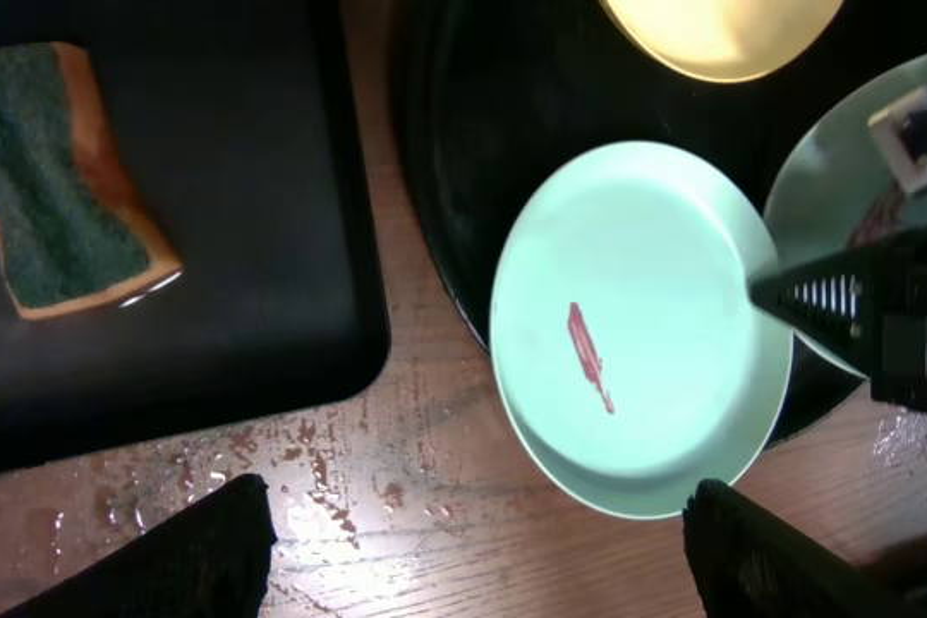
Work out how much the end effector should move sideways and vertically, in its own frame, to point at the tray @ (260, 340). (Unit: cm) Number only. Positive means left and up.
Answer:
9.8, -5.0
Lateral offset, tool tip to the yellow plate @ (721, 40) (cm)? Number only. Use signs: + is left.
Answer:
-13.2
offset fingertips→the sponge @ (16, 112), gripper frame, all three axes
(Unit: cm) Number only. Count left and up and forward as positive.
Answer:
16.0, 5.0, 13.0
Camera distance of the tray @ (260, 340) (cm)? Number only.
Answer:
24.9
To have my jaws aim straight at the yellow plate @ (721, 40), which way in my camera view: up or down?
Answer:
up
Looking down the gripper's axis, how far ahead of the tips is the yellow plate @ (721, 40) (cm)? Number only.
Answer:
26.7
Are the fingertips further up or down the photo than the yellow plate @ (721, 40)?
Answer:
down
